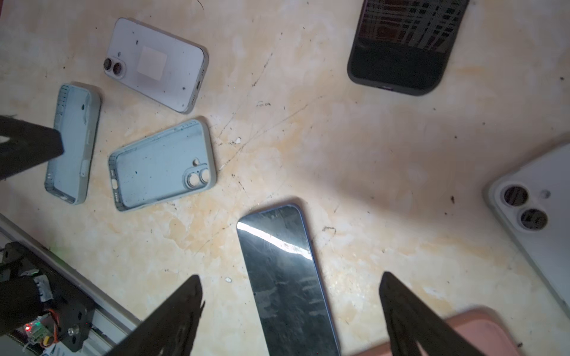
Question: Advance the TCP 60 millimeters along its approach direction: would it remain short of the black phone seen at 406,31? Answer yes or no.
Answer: Yes

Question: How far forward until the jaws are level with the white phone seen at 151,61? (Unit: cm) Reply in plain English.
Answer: Moving straight along its axis, the tool tip reaches the level of the white phone seen at 151,61 after 20.8 centimeters.

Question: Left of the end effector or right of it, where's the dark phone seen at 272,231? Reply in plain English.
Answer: The lateral correction needed for the dark phone seen at 272,231 is to the left.

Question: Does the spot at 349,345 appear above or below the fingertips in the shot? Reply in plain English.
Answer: The spot at 349,345 appears below the fingertips in the shot.

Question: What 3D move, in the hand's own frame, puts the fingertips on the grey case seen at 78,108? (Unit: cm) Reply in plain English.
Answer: Measured from the fingertips in the end effector's frame, the grey case seen at 78,108 lies 28.4 centimeters left, 4.0 centimeters up and 22.2 centimeters forward.

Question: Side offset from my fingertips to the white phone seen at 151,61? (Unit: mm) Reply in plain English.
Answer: The left-right offset of the white phone seen at 151,61 with respect to the end effector is 160 millimeters left.

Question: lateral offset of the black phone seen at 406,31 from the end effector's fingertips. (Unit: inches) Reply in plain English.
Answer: The left-right offset of the black phone seen at 406,31 with respect to the end effector is 3.8 inches right.

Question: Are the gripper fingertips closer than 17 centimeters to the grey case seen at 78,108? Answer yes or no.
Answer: No

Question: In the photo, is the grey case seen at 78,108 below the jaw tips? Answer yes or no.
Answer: No.

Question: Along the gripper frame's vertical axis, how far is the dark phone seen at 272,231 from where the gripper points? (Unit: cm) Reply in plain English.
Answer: The up/down move of the end effector in its own frame that lines it up with the dark phone seen at 272,231 is 4.6 centimeters down.

